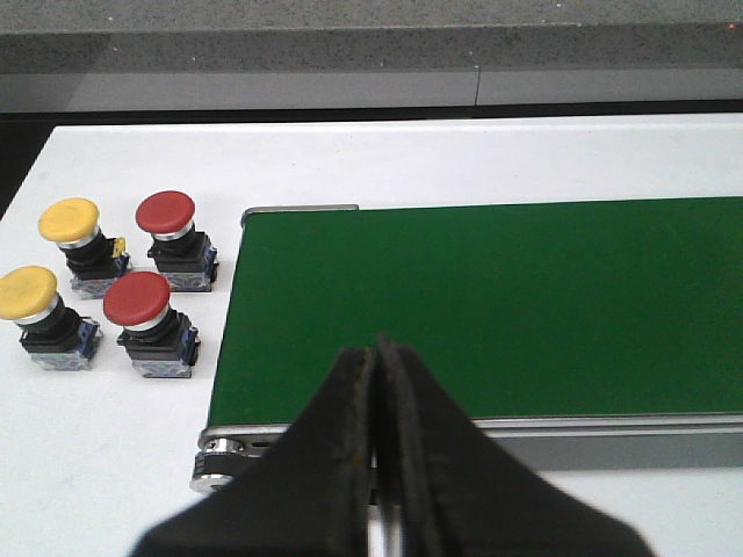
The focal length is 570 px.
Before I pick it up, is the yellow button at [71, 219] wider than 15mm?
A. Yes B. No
A
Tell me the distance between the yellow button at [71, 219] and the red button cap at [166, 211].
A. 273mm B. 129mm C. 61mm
C
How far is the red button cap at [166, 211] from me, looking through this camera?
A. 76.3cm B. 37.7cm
B
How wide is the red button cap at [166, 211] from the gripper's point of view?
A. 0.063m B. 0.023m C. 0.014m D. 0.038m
D
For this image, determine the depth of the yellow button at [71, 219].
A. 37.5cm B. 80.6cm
A
